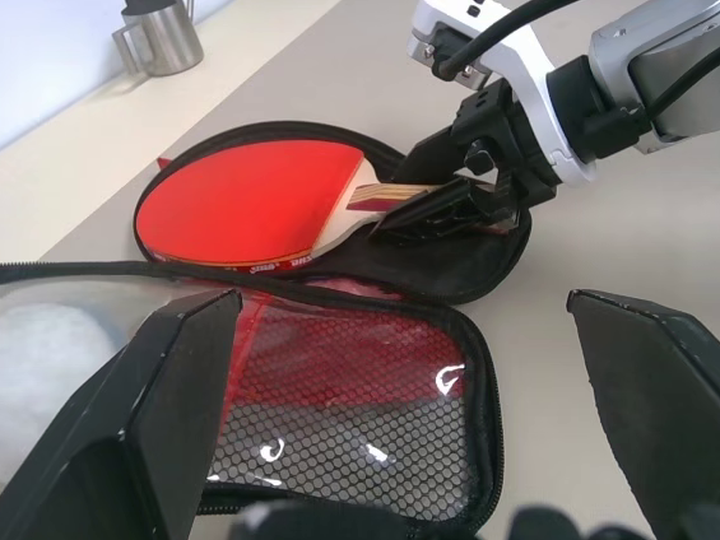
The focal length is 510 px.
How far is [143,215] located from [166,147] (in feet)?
0.585

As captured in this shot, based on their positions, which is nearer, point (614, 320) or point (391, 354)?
point (614, 320)

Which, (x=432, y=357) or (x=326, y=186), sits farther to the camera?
(x=326, y=186)

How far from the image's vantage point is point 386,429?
22.2 centimetres

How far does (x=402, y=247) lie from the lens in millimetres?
313

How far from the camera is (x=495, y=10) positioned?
0.225 m

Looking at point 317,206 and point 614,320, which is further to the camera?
point 317,206

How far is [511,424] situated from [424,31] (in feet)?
0.611

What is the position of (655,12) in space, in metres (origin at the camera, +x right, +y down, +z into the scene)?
(0.119, -0.104, 0.197)

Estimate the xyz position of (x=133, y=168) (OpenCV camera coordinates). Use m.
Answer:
(-0.229, -0.102, 0.501)

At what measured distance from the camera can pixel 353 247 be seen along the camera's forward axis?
1.051 feet

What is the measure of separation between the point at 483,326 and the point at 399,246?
0.253 ft

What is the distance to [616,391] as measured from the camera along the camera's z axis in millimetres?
85

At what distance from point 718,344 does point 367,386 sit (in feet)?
0.603

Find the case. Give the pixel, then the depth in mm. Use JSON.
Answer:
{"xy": [473, 268], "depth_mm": 285}

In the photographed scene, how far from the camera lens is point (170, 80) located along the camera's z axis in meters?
0.650

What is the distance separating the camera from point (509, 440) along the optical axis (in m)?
0.219

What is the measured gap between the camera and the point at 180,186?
393mm
